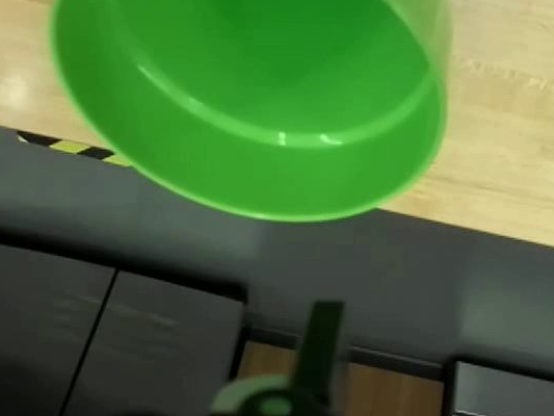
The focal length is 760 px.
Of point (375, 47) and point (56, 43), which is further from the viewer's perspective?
point (375, 47)

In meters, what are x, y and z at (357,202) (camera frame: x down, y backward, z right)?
(-0.002, -0.202, 0.021)

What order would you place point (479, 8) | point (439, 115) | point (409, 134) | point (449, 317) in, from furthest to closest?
point (449, 317) → point (479, 8) → point (409, 134) → point (439, 115)

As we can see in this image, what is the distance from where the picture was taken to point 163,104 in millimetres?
218

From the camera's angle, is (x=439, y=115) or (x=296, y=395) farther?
(x=439, y=115)

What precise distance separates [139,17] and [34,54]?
8.06 inches

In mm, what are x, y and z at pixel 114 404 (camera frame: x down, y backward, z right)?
(555, -2244, -447)

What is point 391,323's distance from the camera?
2.310 m

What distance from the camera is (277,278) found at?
2.268m

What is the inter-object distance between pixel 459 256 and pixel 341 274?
0.364 metres

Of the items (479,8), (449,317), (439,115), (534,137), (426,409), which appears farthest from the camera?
(426,409)

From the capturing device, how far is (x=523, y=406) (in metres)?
2.314

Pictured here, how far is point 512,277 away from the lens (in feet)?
6.494

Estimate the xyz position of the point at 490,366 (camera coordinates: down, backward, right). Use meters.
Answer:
(0.516, -2.385, 0.688)

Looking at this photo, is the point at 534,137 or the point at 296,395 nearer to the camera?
the point at 296,395

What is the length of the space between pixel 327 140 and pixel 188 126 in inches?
1.50

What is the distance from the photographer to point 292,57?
232mm

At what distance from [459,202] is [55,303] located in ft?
6.973

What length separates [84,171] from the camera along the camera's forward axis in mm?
2074

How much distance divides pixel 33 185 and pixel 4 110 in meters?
1.806

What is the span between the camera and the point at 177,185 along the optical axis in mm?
210

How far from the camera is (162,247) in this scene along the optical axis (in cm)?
227.8

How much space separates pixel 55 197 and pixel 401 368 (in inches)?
46.75
